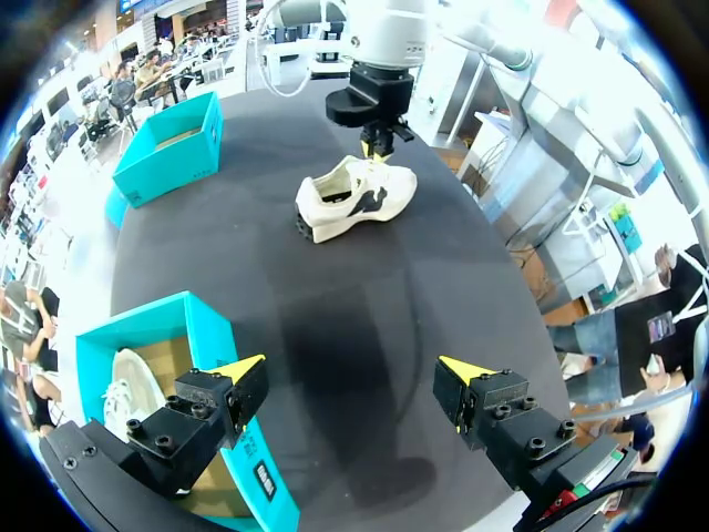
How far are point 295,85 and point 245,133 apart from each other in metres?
0.489

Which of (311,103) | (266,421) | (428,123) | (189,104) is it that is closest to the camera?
(266,421)

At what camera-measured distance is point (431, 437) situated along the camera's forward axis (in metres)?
0.308

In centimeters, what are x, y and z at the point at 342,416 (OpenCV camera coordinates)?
(-1.5, 22.6, 31.7)

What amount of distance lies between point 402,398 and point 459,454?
17.1 centimetres

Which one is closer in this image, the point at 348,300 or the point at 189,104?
the point at 348,300

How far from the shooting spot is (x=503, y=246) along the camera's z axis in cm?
50.7

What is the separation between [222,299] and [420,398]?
1.265ft

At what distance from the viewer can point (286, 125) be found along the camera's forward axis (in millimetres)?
636

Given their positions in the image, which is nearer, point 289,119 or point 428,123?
point 289,119

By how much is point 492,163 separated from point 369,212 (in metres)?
1.083

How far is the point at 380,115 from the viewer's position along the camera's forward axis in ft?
0.839

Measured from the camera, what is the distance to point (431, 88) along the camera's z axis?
2413 millimetres

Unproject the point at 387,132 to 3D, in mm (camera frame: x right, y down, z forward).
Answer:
(51, -206, 302)

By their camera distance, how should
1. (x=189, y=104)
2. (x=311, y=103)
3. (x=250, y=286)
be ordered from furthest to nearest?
(x=311, y=103), (x=189, y=104), (x=250, y=286)

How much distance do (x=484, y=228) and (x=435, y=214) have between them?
0.465ft

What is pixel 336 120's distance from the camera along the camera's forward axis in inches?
9.90

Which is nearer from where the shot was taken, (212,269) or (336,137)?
(212,269)

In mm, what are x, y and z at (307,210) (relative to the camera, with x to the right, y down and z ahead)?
(-77, -104, 385)

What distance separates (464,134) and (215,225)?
2.465 meters

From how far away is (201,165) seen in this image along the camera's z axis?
1.530ft

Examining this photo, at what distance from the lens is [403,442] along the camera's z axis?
30.3cm

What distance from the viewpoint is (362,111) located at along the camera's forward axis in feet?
0.782
